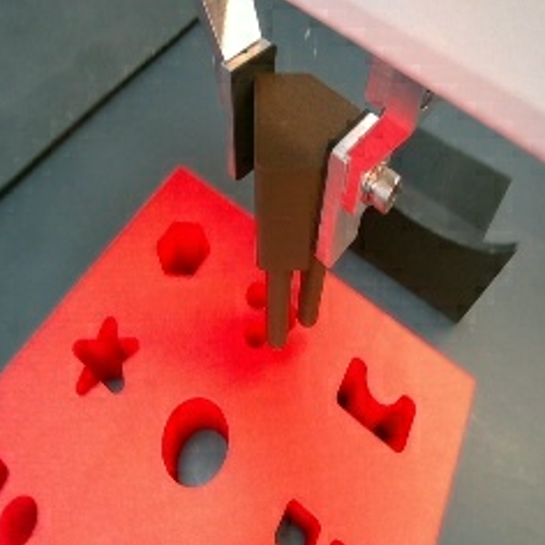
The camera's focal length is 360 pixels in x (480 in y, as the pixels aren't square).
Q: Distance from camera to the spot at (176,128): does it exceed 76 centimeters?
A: no
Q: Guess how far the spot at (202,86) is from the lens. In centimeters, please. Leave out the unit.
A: 38.9
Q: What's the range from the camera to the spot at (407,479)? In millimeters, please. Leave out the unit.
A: 190
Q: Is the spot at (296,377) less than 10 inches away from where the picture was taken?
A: yes
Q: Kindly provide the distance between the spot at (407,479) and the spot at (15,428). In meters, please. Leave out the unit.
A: 0.207
